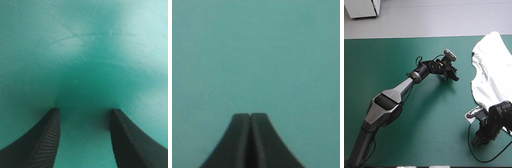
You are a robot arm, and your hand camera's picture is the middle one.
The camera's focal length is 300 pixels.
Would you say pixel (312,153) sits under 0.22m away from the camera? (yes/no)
Yes
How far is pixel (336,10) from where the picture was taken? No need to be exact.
0.16m
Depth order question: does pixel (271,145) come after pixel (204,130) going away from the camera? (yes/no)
No
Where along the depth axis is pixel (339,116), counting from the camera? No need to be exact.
0.14m
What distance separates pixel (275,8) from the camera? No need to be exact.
0.16m
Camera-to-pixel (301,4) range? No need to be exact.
0.16m
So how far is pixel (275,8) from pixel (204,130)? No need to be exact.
0.07m
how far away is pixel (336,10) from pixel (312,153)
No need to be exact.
0.08m
